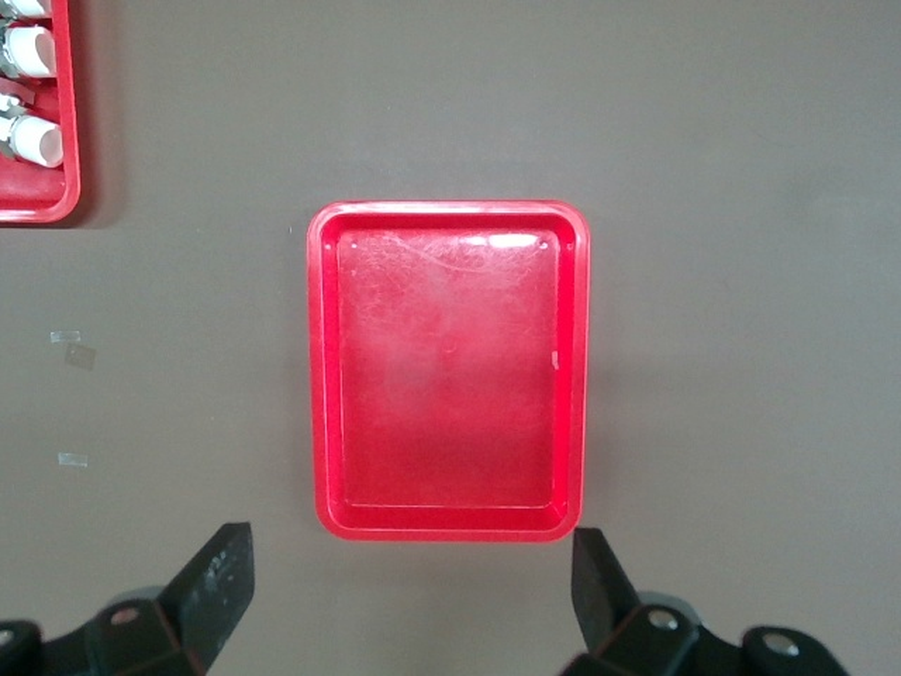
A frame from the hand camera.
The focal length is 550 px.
The arm's lateral step to align the jaws with the red tray near 448,306 is 0.009 metres right.
Along the gripper's pointing direction, the red tray near 448,306 lies ahead of the fingertips by 0.388 metres.
Aiming the end effector at the red tray near 448,306 requires, in the camera image, a move up.
